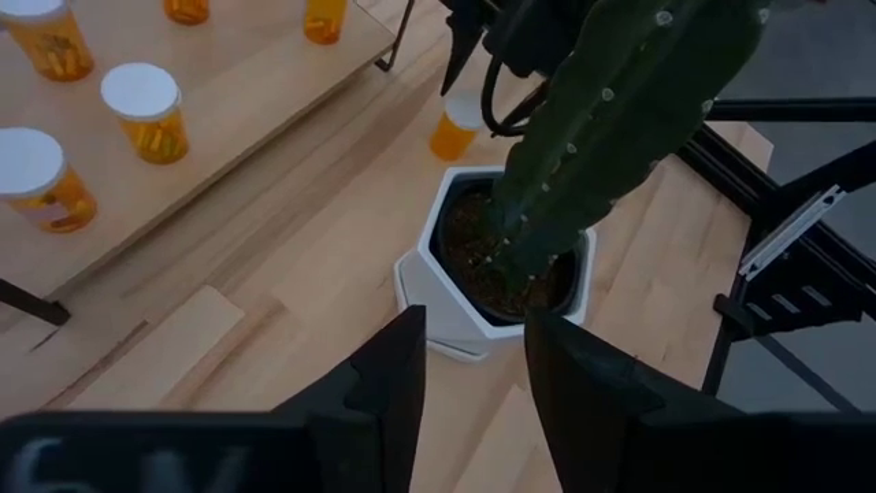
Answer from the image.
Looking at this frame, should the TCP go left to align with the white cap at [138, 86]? yes
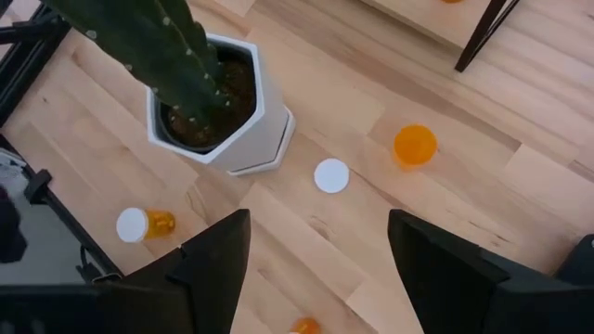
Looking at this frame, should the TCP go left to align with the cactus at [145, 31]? yes
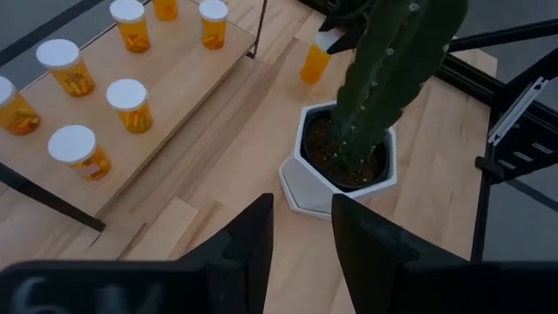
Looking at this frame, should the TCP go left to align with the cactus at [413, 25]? no
